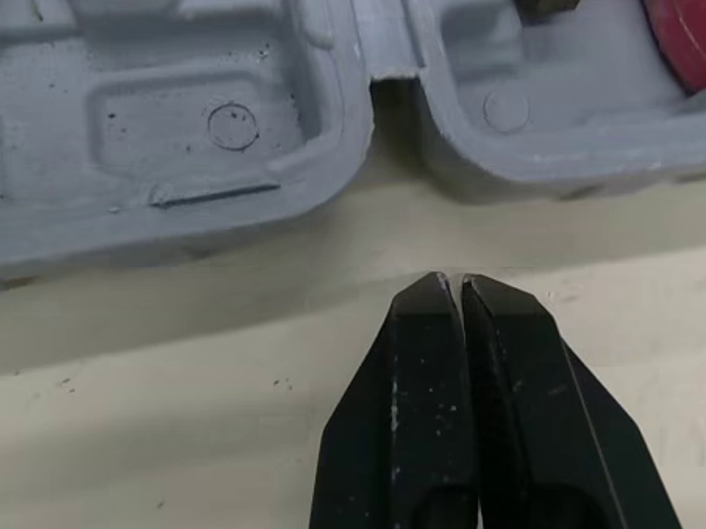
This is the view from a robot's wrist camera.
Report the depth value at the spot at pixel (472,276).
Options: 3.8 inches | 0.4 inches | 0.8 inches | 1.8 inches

3.8 inches

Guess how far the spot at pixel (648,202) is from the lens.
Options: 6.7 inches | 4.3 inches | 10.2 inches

4.3 inches

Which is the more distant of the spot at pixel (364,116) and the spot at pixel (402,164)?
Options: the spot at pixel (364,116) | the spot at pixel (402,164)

the spot at pixel (402,164)

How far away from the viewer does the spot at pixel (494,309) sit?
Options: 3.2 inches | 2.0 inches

3.2 inches

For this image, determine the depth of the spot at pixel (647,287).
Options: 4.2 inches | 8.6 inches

4.2 inches

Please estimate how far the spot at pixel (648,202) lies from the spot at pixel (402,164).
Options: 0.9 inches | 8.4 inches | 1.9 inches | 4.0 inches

1.9 inches

